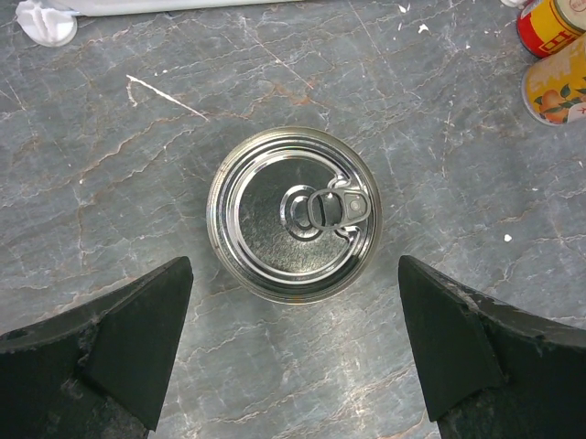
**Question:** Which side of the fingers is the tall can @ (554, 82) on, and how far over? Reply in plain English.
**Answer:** Probably 22.0 centimeters right.

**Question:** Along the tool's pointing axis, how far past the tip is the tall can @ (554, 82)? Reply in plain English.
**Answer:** 19.6 centimeters.

